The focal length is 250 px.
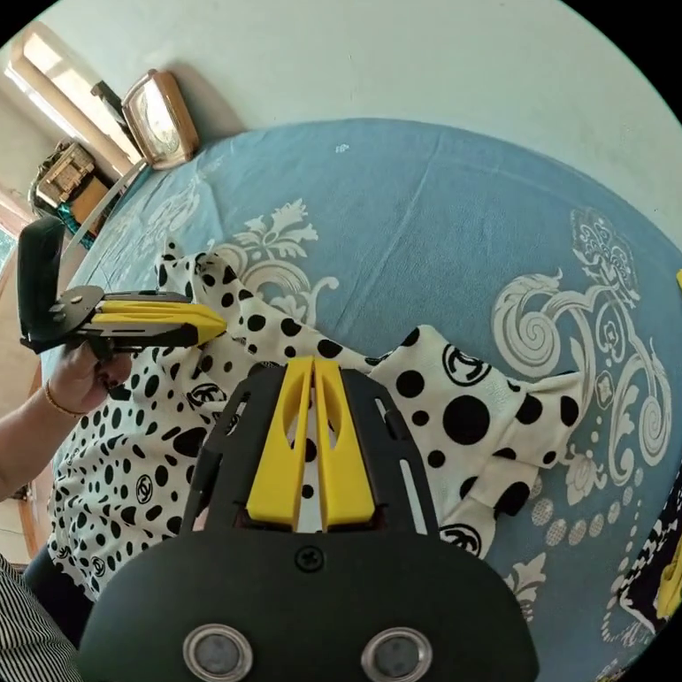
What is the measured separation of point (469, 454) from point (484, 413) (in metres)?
0.040

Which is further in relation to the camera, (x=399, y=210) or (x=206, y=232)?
(x=206, y=232)

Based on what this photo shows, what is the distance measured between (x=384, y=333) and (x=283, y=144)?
0.647m

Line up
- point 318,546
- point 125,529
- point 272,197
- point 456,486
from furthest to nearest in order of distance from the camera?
point 272,197
point 125,529
point 456,486
point 318,546

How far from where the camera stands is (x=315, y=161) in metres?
0.480

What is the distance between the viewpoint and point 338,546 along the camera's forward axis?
0.044m

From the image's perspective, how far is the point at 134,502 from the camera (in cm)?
25.8

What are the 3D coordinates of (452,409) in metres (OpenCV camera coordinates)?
(0.107, 0.062, 0.219)

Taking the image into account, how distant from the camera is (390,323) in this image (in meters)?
0.289

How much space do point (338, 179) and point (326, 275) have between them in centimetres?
23.7

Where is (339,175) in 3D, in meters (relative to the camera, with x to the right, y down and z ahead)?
(0.005, -0.324, 0.433)

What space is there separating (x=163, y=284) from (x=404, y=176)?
472mm

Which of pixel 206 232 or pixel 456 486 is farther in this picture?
pixel 206 232

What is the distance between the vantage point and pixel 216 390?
0.963 ft

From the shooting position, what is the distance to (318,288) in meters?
0.336

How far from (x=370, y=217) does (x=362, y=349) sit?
0.220 meters

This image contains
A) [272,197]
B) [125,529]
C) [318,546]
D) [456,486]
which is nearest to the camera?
[318,546]

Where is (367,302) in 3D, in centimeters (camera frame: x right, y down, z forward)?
(3.3, -4.9, 30.8)

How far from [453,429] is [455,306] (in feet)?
0.463

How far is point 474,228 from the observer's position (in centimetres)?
31.5

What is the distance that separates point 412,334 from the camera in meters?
0.255

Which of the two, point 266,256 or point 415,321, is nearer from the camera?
point 415,321

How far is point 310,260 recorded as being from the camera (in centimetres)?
36.1
